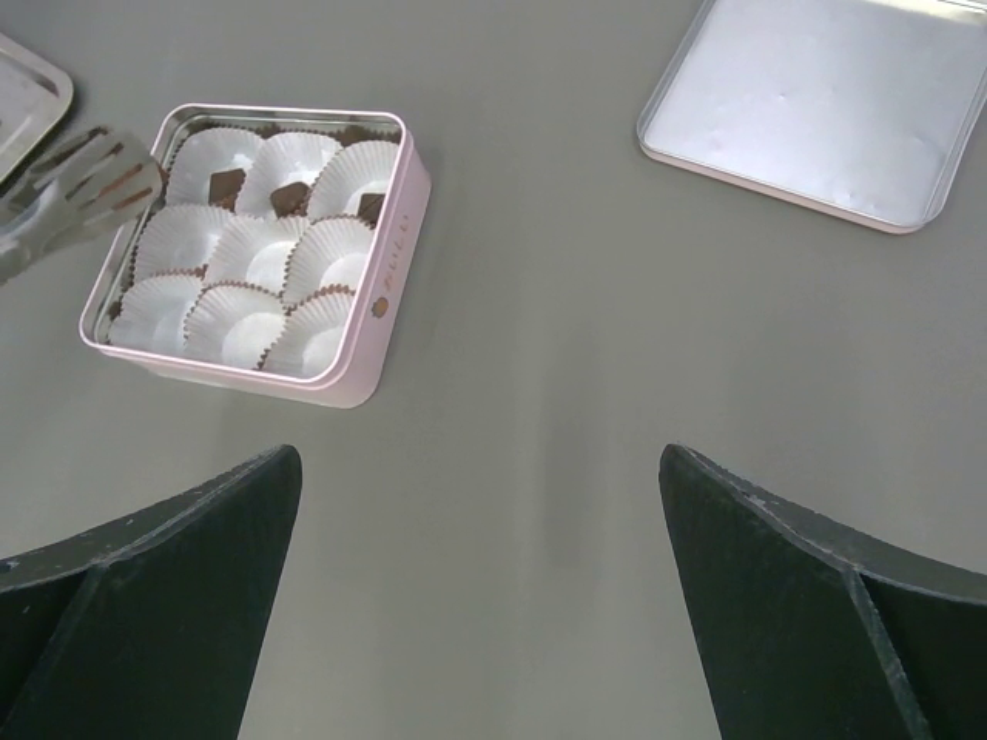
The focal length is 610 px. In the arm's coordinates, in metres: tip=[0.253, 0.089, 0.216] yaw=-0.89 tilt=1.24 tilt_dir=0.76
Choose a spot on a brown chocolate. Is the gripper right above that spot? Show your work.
Brown chocolate: pixel (289, 199)
Spot straight below the gripper: (554, 538)
Offset right in the image ≈ -0.174 m
Offset up in the image ≈ 0.227 m
Image right, in the arm's axes = (cos(yaw), sin(yaw)) = (cos(-0.89), sin(-0.89)) = (0.629, -0.777)
Image up, in the arm's axes = (-sin(yaw), cos(yaw)) = (0.777, 0.629)
Move = offset right · image right + offset up · image up = -0.174 · (0.629, -0.777) + 0.227 · (0.777, 0.629) = (0.067, 0.278) m
New position = tip + move = (0.253, 0.089) + (0.067, 0.278) = (0.320, 0.367) m
Length of the move = √(0.067² + 0.278²) = 0.286 m
Lined up (within 0.02 m)? 0.286 ≥ 0.02, so no
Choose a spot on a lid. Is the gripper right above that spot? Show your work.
Lid: pixel (835, 107)
Spot straight below the gripper: (554, 538)
Offset right in the image ≈ 0.188 m
Offset up in the image ≈ 0.261 m
Image right, in the arm's axes = (cos(yaw), sin(yaw)) = (cos(-0.89), sin(-0.89)) = (0.629, -0.777)
Image up, in the arm's axes = (-sin(yaw), cos(yaw)) = (0.777, 0.629)
Move = offset right · image right + offset up · image up = 0.188 · (0.629, -0.777) + 0.261 · (0.777, 0.629) = (0.321, 0.018) m
New position = tip + move = (0.253, 0.089) + (0.321, 0.018) = (0.574, 0.107) m
Length of the move = √(0.321² + 0.018²) = 0.322 m
Lined up (within 0.02 m)? 0.322 ≥ 0.02, so no
